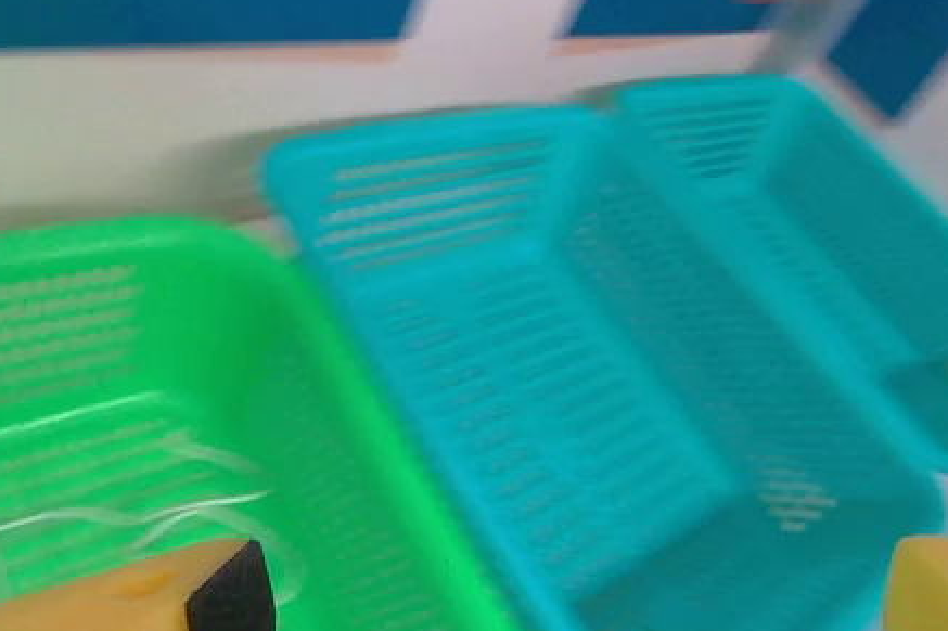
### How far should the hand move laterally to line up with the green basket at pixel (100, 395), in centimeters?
left by 22.5

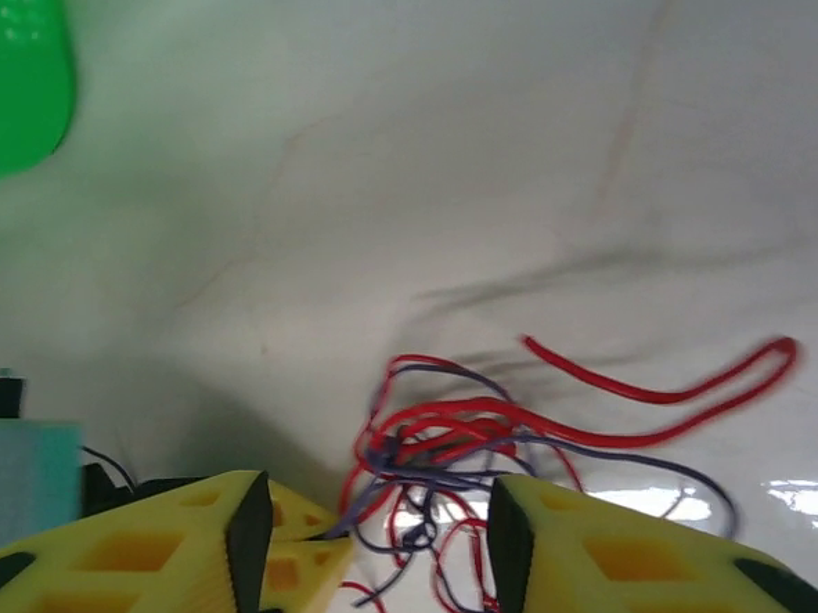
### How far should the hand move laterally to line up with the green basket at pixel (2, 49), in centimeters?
left by 12.8

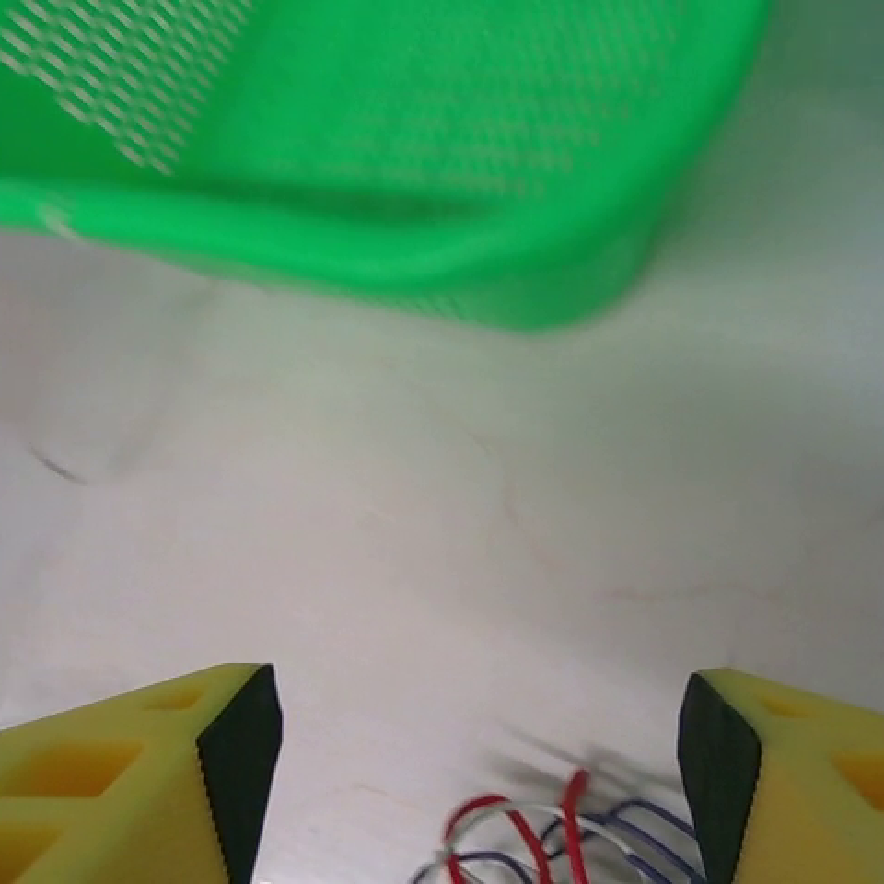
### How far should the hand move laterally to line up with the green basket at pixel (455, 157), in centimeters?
left by 0.9

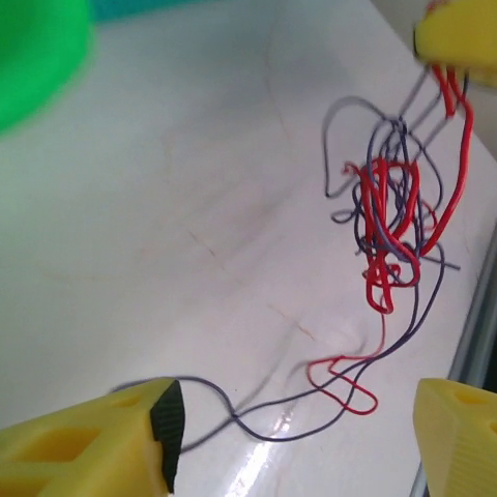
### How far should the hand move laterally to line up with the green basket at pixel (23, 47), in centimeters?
left by 8.1

